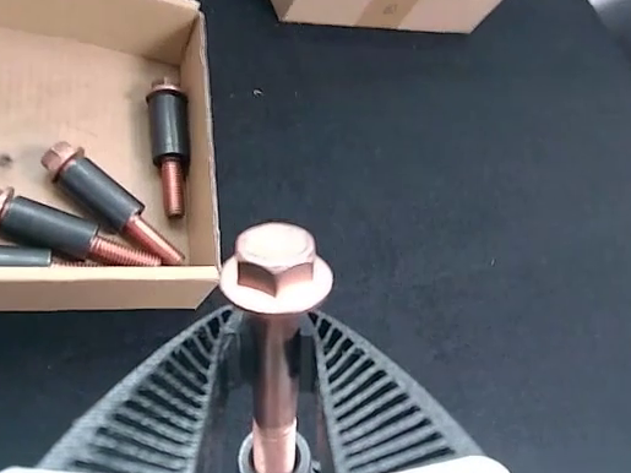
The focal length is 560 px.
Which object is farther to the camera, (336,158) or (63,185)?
(336,158)

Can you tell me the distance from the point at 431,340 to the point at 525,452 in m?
0.085

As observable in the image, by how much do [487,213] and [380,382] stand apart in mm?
314

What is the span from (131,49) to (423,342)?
0.225m

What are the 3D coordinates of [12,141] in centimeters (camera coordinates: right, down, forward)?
(-13.2, -4.2, 24.6)

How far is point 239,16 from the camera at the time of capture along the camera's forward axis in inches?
13.75

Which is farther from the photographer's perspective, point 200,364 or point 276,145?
point 276,145

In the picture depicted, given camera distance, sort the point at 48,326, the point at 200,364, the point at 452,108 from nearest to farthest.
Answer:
the point at 200,364
the point at 48,326
the point at 452,108

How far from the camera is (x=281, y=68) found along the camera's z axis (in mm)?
348

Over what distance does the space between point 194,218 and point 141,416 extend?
17.9cm

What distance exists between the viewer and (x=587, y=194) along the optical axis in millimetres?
468

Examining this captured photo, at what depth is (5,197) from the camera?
225mm

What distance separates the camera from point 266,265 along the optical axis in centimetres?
10.9

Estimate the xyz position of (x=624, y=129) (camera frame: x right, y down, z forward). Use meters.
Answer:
(0.303, -0.105, 0.546)

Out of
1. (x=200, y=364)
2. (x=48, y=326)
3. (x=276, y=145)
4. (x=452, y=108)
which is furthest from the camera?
(x=452, y=108)

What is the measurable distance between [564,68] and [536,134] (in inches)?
4.62

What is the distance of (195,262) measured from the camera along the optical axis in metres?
0.254

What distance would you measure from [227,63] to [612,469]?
1.137ft

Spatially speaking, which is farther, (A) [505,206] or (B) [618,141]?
(B) [618,141]

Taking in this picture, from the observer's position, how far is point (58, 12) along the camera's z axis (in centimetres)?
27.0

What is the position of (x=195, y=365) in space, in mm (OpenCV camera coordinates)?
(-23, 24, 105)

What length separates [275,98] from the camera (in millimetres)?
335

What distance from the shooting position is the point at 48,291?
201 millimetres
